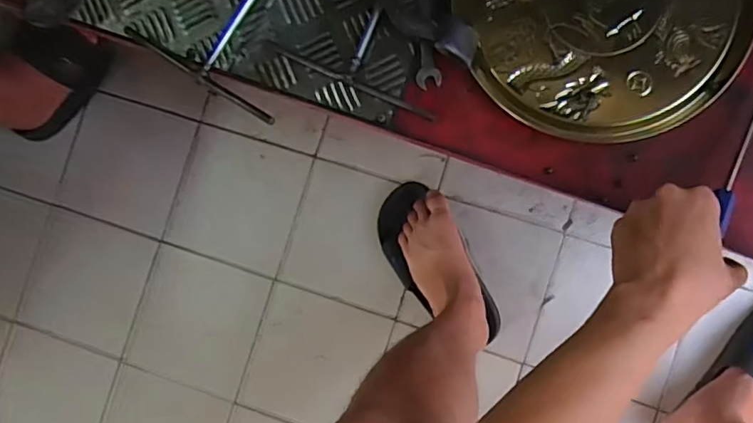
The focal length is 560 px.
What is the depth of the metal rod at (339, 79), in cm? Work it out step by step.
Endpoints: (264, 44), (432, 117)
Real size ≈ 16.9 cm
Size in pixels = √((432 − 264)² + (117 − 44)²) = 183 px
Distance = focal length × real size / size in pixels = 560 × 16.9 / 183 = 51.7 cm
